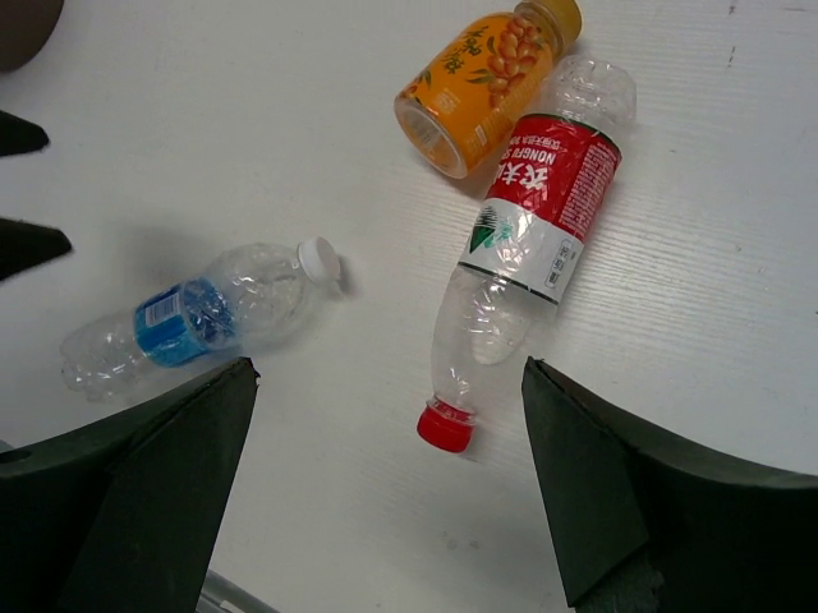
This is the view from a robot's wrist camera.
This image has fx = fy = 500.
Prompt: The orange juice bottle right of jaws? True or false?
Response: true

Prompt: with the cap seen at (444, 427) as reference, is the red-and-white label up or down in the image
Response: up

Prompt: Which direction in the image, down or up, should the orange juice bottle be moved toward the cap seen at (444, 427)?
Response: down

